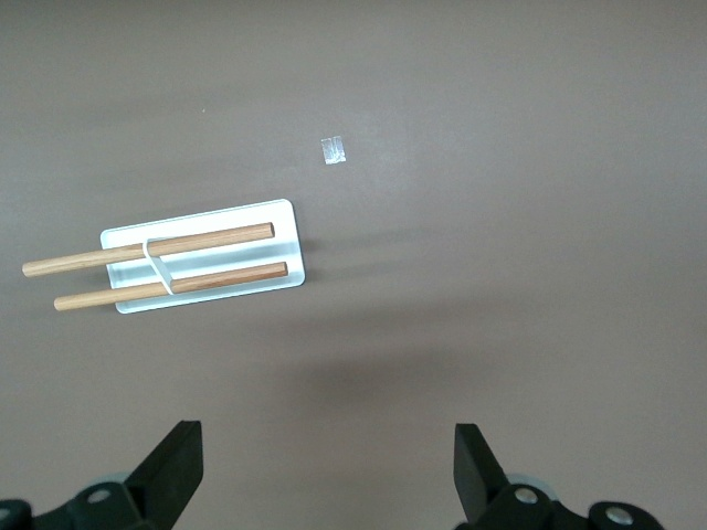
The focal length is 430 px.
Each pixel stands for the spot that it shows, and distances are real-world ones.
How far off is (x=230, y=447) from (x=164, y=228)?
29.2 cm

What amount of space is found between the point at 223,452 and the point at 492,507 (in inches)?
20.73

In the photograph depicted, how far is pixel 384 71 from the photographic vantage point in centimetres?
50.0

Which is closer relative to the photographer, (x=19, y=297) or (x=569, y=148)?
(x=569, y=148)

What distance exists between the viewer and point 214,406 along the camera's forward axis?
1.793ft

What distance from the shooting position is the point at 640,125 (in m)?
0.498

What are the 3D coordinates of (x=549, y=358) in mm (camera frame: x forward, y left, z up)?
(528, -239, -110)

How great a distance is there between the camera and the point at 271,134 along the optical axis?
511 millimetres

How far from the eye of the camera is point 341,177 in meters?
0.513

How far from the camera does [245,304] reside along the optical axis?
0.531 m

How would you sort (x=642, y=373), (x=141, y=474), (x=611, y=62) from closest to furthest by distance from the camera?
(x=141, y=474)
(x=611, y=62)
(x=642, y=373)

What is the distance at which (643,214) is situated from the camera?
50.8 centimetres

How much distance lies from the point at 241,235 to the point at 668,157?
497 mm

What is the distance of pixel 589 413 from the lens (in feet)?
1.750

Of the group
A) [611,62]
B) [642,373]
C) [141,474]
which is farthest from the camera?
[642,373]

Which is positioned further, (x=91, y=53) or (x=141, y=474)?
(x=91, y=53)

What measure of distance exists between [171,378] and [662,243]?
24.75 inches

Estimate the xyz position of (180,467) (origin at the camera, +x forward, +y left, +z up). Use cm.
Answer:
(13.2, 5.5, -6.2)

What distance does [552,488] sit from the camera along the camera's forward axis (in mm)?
543

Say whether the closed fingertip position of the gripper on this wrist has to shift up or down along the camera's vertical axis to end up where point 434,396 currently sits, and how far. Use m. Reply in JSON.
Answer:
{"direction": "down", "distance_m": 0.098}

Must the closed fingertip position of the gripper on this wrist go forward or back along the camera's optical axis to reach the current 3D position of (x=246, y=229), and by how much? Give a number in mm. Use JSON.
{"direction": "forward", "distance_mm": 228}

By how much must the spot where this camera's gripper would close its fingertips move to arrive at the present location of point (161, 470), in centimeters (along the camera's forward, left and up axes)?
(-4.5, 4.4, 0.6)

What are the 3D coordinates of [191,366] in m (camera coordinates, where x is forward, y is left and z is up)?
(0.542, 0.210, -0.122)

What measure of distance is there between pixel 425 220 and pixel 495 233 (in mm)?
85

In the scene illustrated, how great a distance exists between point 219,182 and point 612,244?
0.481m

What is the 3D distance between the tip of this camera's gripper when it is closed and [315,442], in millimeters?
417
